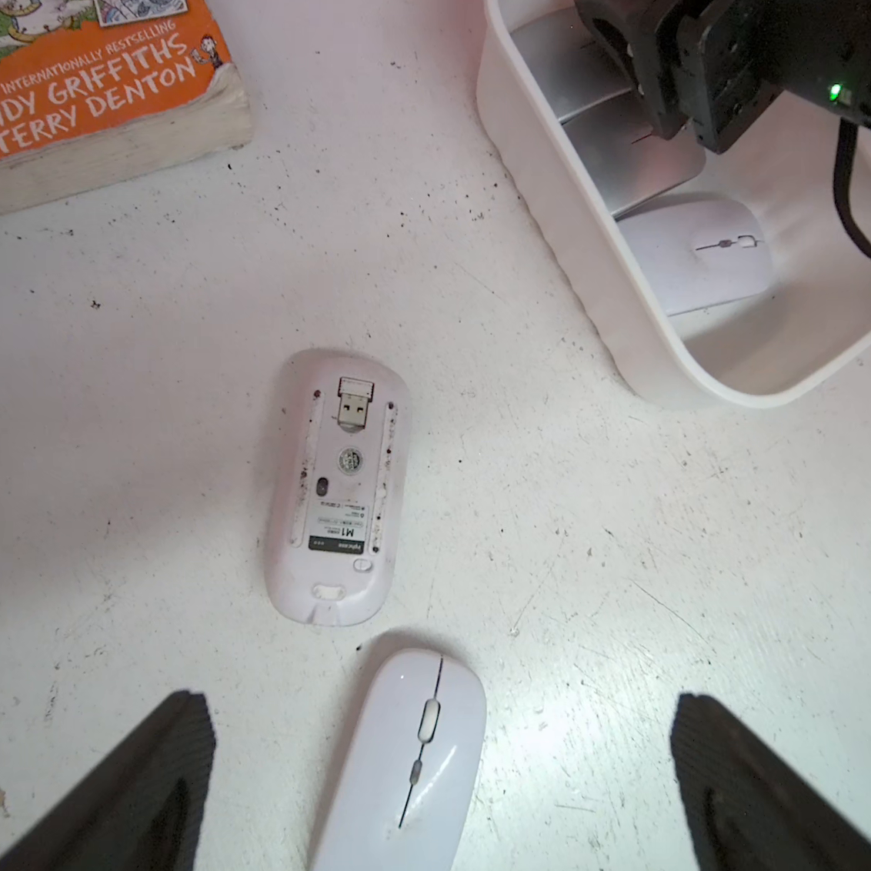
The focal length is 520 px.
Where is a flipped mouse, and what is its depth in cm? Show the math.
Position in the image: (338, 487)
Opposite edges: (279, 482), (401, 497)
Apparent size = sqrt((401 - 279)^2 + (497 - 482)^2) = 123 px
True size ≈ 5.3 cm
Distance from the camera = focal length * true size / apparent size = 520 * 5.3 / 123 = 22.4 cm
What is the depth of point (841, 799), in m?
0.28
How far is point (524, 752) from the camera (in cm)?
24.9
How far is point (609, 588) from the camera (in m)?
0.27
